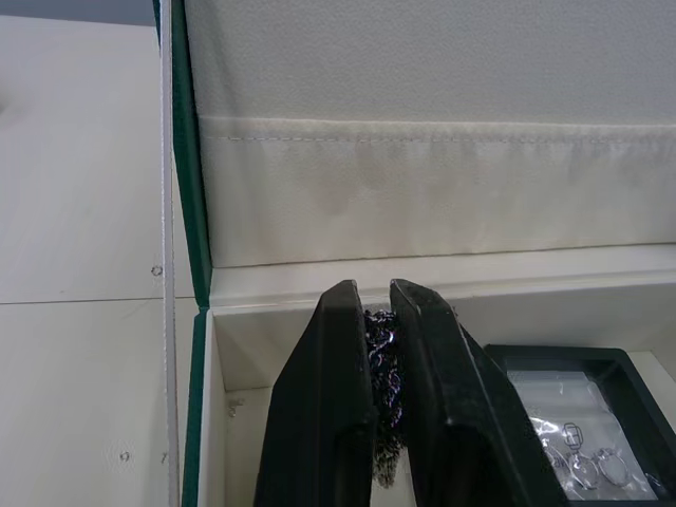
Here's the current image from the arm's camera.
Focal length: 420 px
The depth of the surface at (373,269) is 16.0 cm.
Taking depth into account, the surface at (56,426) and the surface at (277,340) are 9.9 cm apart.
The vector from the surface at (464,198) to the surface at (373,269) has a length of 4.4 cm.
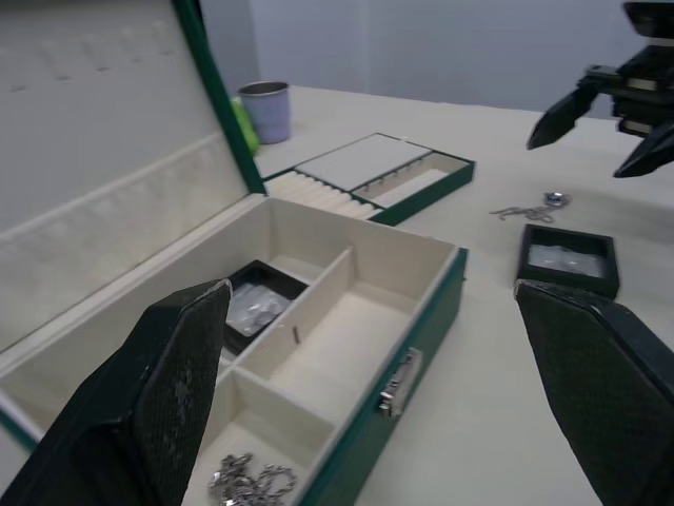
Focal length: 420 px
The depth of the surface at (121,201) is 26.4 cm.
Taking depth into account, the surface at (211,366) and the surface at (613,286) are 29.3 cm apart.
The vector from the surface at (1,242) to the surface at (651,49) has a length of 42.7 cm.
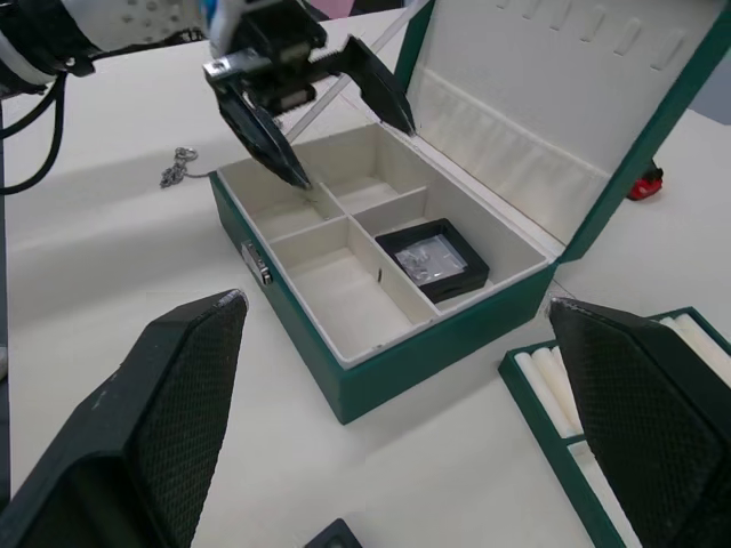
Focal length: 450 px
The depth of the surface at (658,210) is 44.2 cm.
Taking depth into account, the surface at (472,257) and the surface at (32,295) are 34.1 cm apart.
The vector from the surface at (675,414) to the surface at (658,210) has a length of 46.1 cm.
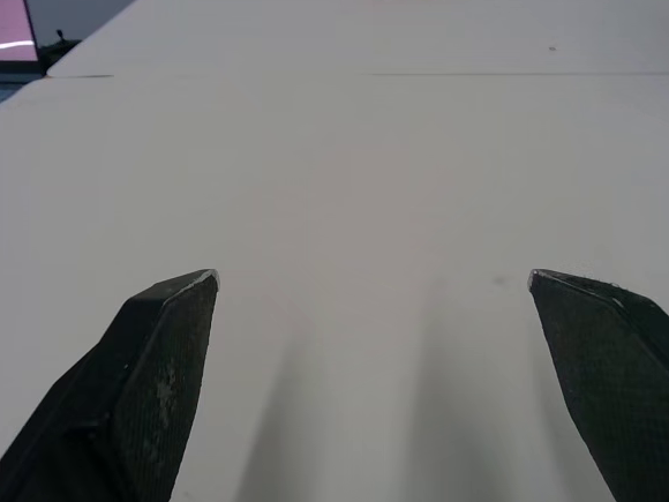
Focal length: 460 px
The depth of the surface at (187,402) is 8.0 cm.
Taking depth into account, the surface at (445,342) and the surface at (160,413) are 9.0 cm apart.
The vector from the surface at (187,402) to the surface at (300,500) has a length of 4.8 cm.
